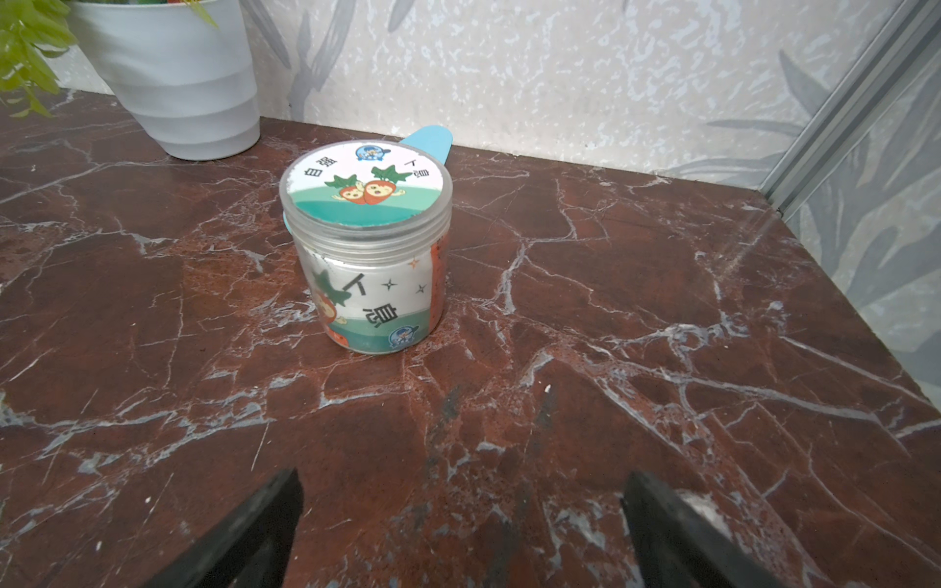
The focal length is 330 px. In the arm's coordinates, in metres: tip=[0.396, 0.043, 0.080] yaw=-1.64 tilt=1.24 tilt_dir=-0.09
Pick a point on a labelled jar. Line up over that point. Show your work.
Labelled jar: at (366, 255)
Spot straight below the gripper: (443, 540)
Error right in the picture ≈ -0.040 m
Error up in the picture ≈ 0.085 m
Picture right, in the arm's axes = (cos(yaw), sin(yaw)) = (cos(-1.64), sin(-1.64)) = (-0.069, -0.998)
Picture up, in the arm's axes = (-sin(yaw), cos(yaw)) = (0.998, -0.069)
Move = error right × picture right + error up × picture up = -0.040 × (-0.069, -0.998) + 0.085 × (0.998, -0.069) = (0.088, 0.034) m
Target = tip + move = (0.396, 0.043) + (0.088, 0.034) = (0.484, 0.077) m
Length of the move = √(0.088² + 0.034²) = 0.094 m
Lined up already (within 0.02 m)? 0.094 ≥ 0.02, so no
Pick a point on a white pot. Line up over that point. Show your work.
White pot: at (178, 76)
Spot straight below the gripper: (443, 540)
Error right in the picture ≈ -0.224 m
Error up in the picture ≈ 0.277 m
Picture right, in the arm's axes = (cos(yaw), sin(yaw)) = (cos(-1.64), sin(-1.64)) = (-0.069, -0.998)
Picture up, in the arm's axes = (-sin(yaw), cos(yaw)) = (0.998, -0.069)
Move = error right × picture right + error up × picture up = -0.224 × (-0.069, -0.998) + 0.277 × (0.998, -0.069) = (0.292, 0.204) m
Target = tip + move = (0.396, 0.043) + (0.292, 0.204) = (0.688, 0.247) m
Length of the move = √(0.292² + 0.204²) = 0.356 m
Lined up already (within 0.02 m)? 0.356 ≥ 0.02, so no
